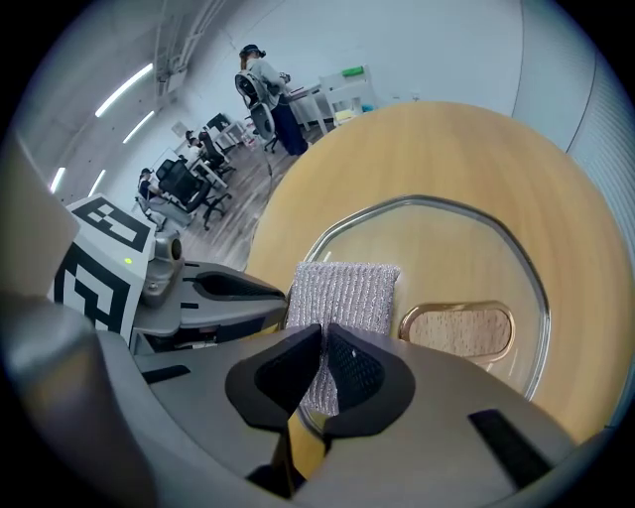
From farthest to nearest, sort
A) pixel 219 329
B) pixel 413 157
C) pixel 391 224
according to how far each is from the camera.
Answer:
pixel 413 157, pixel 391 224, pixel 219 329

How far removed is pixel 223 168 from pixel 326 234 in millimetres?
3834

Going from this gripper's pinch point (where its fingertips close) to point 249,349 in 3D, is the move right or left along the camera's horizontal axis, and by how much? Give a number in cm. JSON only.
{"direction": "left", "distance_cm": 3.1}

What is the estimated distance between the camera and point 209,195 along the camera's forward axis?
250.7 centimetres

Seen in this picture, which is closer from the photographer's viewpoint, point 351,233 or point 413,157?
point 351,233

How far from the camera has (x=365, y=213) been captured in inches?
7.38

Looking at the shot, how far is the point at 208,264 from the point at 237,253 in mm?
1520

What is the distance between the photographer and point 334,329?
0.314 ft

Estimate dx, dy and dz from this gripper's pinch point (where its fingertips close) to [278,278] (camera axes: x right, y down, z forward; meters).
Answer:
(-0.056, -0.019, 0.091)

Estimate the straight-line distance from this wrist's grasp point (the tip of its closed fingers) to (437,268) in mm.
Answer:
134

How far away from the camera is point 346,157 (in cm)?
26.8

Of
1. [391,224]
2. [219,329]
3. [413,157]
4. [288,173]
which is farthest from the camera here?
[288,173]

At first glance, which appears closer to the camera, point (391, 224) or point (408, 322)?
point (408, 322)

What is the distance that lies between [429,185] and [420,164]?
54 millimetres

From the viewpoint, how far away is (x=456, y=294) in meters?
0.119

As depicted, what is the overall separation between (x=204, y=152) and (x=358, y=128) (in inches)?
150.94

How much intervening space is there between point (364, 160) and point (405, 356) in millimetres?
293

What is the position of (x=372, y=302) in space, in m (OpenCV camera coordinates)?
(0.037, 0.037, 0.109)

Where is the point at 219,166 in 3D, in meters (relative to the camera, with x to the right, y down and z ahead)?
(-2.283, -1.906, 2.606)

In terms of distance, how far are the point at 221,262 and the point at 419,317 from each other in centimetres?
184.6

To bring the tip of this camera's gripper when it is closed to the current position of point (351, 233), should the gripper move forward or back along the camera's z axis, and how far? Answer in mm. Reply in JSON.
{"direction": "forward", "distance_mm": 82}

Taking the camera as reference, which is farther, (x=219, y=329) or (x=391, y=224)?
(x=391, y=224)

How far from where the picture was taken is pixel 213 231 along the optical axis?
1.827 meters

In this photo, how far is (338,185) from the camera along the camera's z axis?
23.8 cm

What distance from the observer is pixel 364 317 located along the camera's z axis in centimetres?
10.7

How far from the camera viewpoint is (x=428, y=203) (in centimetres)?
16.6

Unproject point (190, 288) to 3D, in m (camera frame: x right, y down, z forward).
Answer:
(-0.108, 0.028, 0.096)
